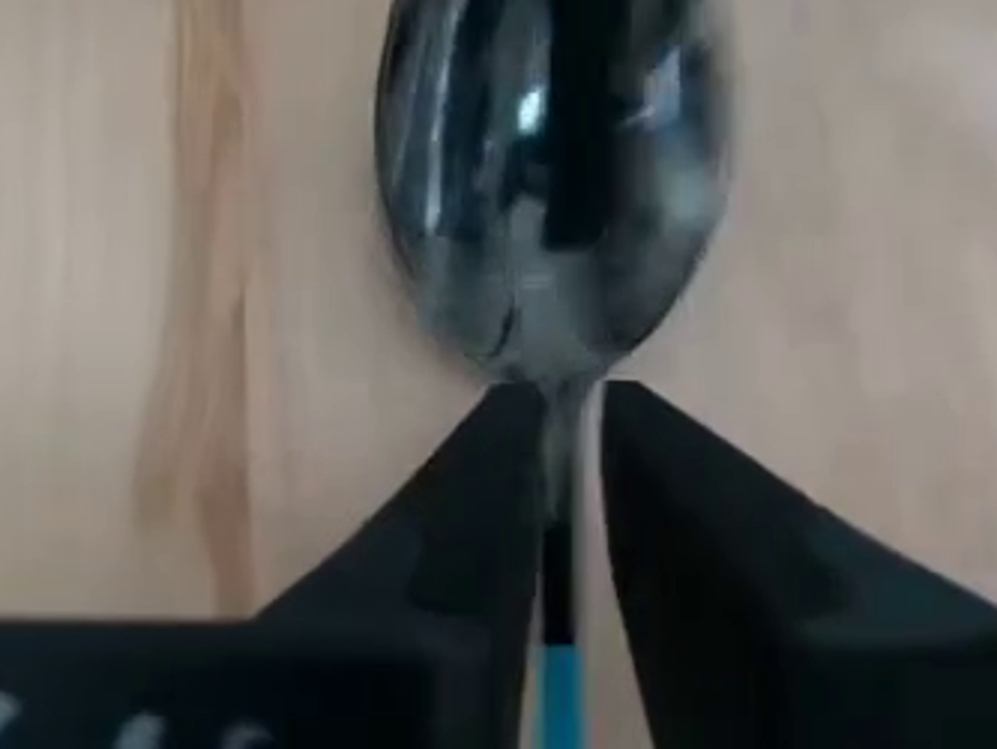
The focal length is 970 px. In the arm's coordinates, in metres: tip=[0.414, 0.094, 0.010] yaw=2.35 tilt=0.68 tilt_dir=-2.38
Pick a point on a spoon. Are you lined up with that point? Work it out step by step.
Spoon: pixel (546, 118)
Spot straight below the gripper: (548, 434)
Error right in the picture ~ -0.002 m
Error up in the picture ~ 0.029 m
Picture right, in the arm's axes = (cos(yaw), sin(yaw)) = (cos(2.35), sin(2.35)) = (-0.703, 0.711)
Picture up, in the arm's axes = (-sin(yaw), cos(yaw)) = (-0.711, -0.703)
Move = error right * picture right + error up * picture up = -0.002 * (-0.703, 0.711) + 0.029 * (-0.711, -0.703) = (-0.019, -0.022) m
New position = tip + move = (0.414, 0.094) + (-0.019, -0.022) = (0.395, 0.072) m
Length of the move = sqrt((-0.019)**2 + (-0.022)**2) = 0.029 m
Lined up (within 0.02 m)? 0.029 >= 0.02, so no
